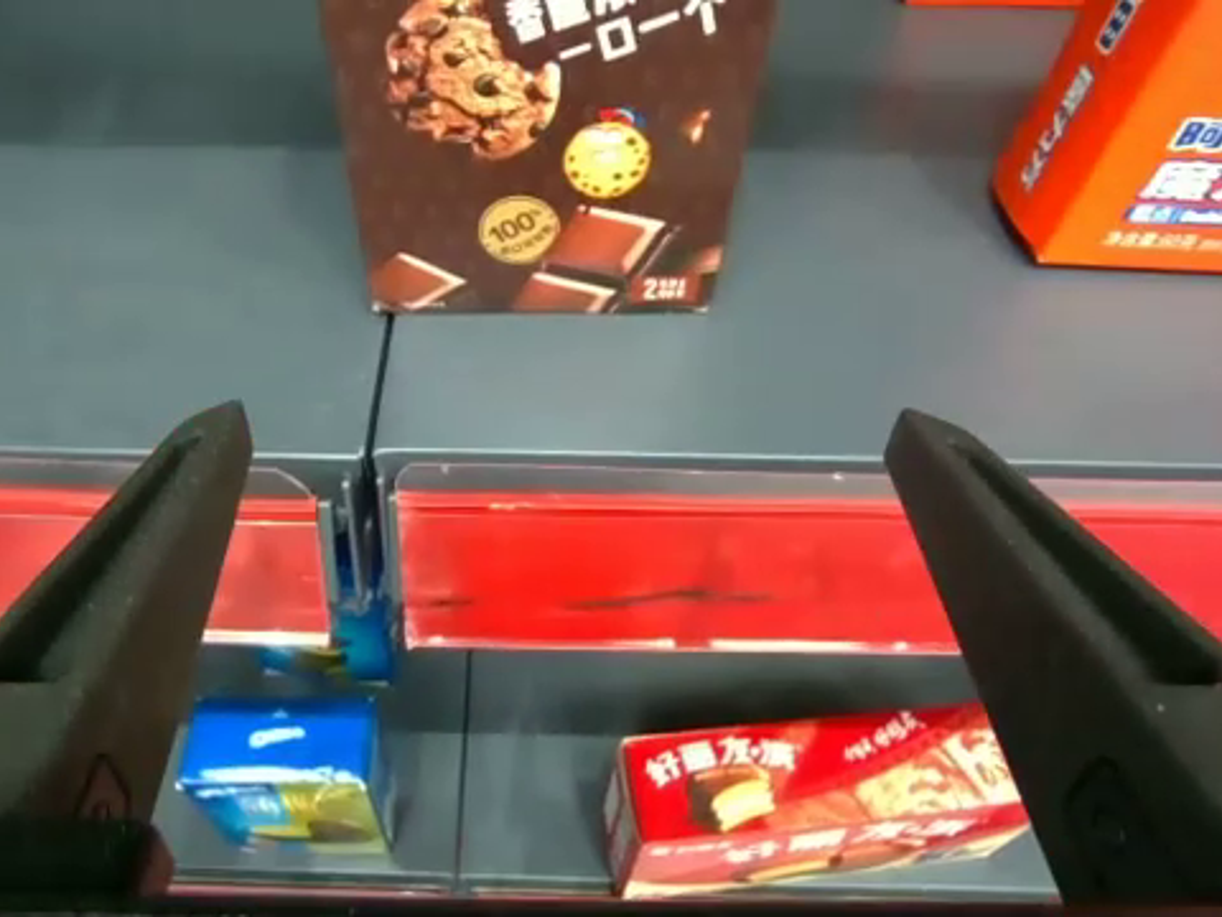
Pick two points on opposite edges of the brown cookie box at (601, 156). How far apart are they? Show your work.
Physical span ≈ 8.9 cm
Edge pixels: (347, 156), (742, 156)
Span in the image = 742 − 347 = 395 px
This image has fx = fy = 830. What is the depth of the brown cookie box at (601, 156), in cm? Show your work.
Distance from the camera = focal length × physical span / span in the image = 830 × 8.9 / 395 = 18.7 cm
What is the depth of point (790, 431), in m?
0.20
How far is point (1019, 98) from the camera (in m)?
0.30
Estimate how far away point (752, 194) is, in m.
0.26
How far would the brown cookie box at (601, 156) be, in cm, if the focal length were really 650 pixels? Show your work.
Distance from the camera = focal length × physical span / span in the image = 650 × 8.9 / 395 = 14.6 cm
